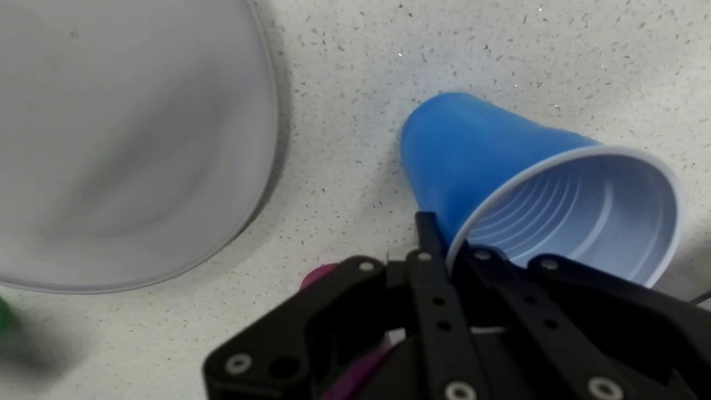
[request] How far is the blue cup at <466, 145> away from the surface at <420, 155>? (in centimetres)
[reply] 3.5 centimetres
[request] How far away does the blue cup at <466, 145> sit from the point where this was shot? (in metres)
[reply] 0.163 metres
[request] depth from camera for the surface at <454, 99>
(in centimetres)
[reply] 21.4 centimetres
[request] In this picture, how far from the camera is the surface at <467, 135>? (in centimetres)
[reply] 16.9 centimetres
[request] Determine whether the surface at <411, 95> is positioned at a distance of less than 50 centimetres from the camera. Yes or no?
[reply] yes
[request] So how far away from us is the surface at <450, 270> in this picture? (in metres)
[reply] 0.139 metres
